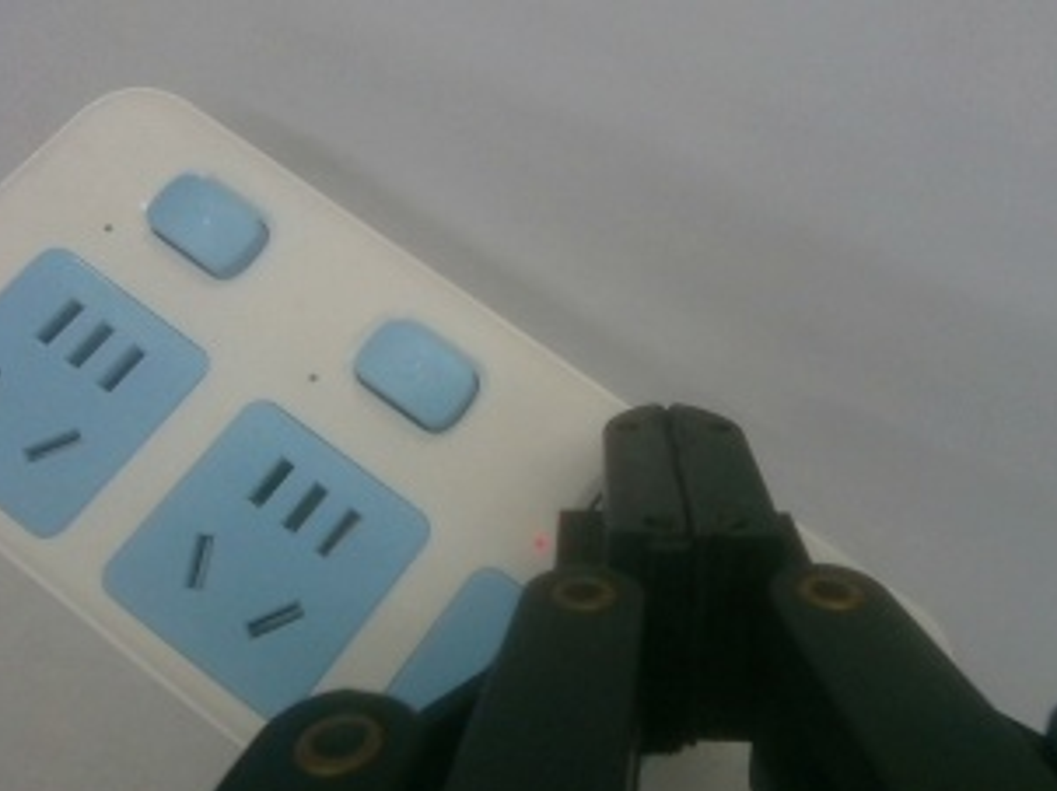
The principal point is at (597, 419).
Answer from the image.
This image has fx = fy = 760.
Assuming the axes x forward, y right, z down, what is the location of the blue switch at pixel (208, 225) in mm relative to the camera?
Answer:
(117, -60, -30)
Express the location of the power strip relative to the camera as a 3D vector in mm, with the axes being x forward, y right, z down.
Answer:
(110, -52, 1)
